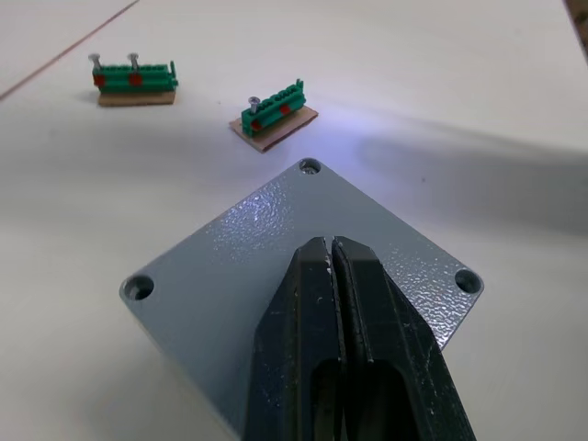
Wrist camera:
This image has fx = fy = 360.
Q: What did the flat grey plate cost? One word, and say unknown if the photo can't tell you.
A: Unknown
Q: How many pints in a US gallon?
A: 8 pints
Q: Which of these two is further from the camera: the point at 261,259, the spot at pixel 228,141?
A: spot at pixel 228,141
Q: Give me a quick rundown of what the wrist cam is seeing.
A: The dark gripper fingers are in front of a flat grey plate with holes at its visible corners, on a pale work surface. Behind it are two small green holders on brown bases, with screws standing in them. A reddish line crosses the surface at the upper left.
Q: Depth to the spot at pixel 259,360, please. Answer in m. Digits only.
A: 0.062
Q: The spot at pixel 163,77 — depth (m)? Digits only.
A: 0.221
Q: Depth of the spot at pixel 134,76 from the viewer (m)? Digits only.
A: 0.215
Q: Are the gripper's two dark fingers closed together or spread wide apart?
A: The two fingers are closed together, or very nearly so.
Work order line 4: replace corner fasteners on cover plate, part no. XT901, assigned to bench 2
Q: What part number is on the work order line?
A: The part number listed is XT901.
